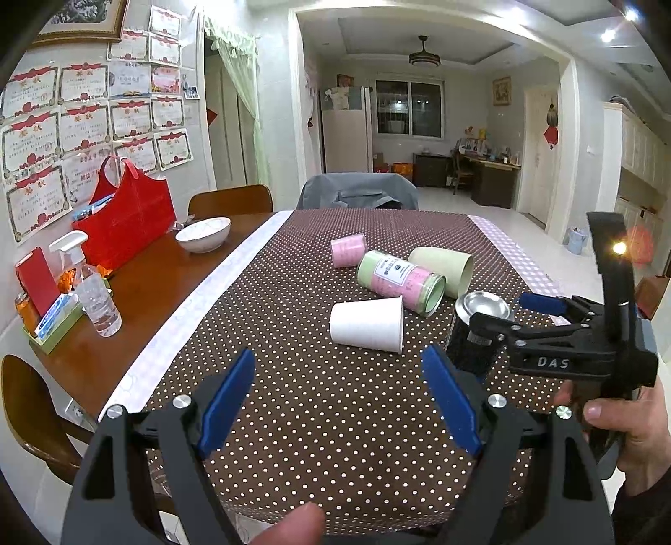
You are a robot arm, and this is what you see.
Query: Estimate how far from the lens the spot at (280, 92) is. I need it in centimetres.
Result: Approx. 185.2 cm
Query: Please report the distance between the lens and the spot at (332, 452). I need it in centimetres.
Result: Approx. 20.7 cm
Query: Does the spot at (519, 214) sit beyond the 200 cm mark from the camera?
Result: Yes
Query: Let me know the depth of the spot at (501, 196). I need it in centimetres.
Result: Approx. 320.1 cm
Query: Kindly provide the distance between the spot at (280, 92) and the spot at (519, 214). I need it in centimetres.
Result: Approx. 350.2 cm
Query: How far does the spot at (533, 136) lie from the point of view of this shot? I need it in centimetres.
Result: Approx. 247.9 cm
